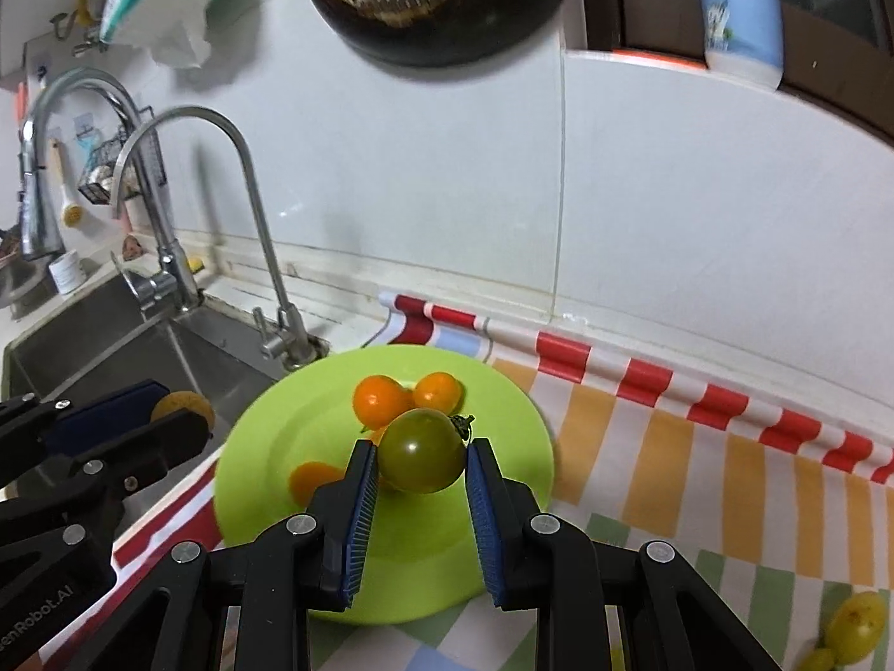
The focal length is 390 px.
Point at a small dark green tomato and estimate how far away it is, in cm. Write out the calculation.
Pixel: (421, 451)
Opposite edges: (377, 450), (465, 450)
Span in the image = 465 - 377 = 88 px
Real span: about 2.7 cm
Depth = focal length * real span / span in the image = 390 * 2.7 / 88 = 12.0 cm
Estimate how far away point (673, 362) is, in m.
0.25
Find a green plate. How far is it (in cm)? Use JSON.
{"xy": [421, 568], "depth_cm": 18.3}
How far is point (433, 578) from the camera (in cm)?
17.5
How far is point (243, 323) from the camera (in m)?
0.45
